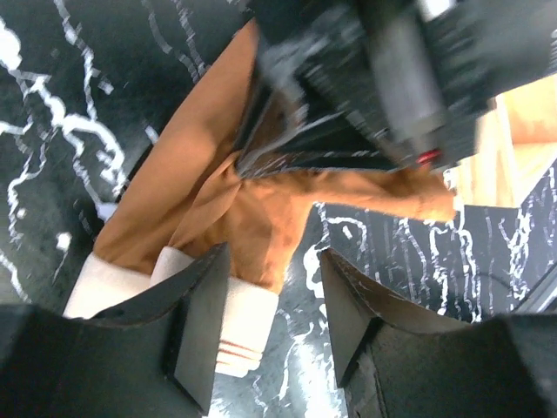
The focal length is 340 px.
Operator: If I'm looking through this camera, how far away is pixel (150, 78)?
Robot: ~15.6 centimeters
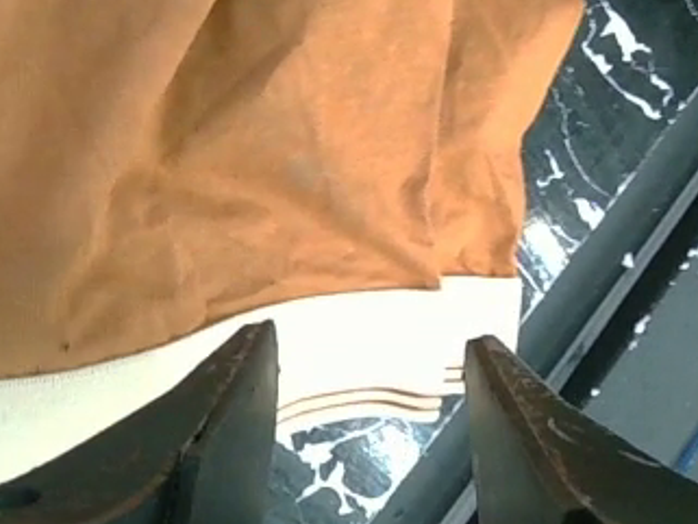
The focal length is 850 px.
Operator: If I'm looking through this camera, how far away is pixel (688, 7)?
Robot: ~27.8 centimeters
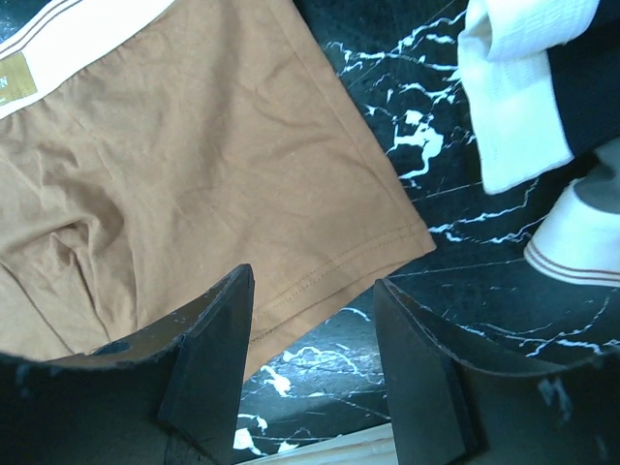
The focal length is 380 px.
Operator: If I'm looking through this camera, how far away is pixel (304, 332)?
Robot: ~20.6 centimeters
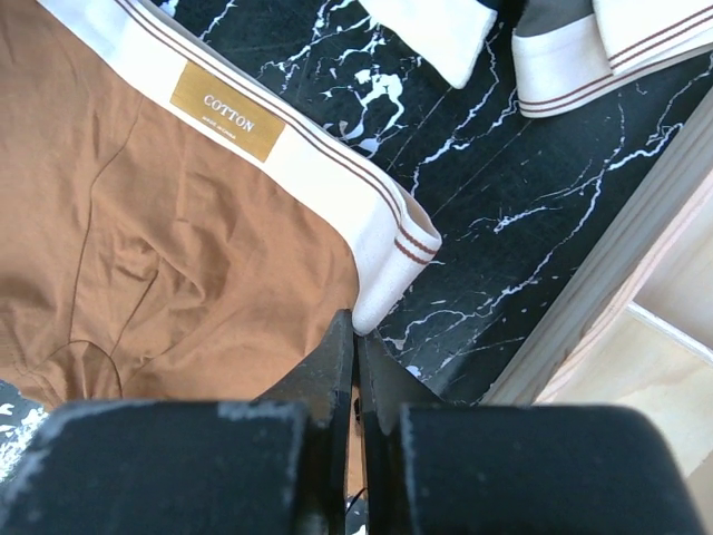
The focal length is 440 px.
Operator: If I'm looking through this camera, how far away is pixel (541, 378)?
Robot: ~19.3 centimeters
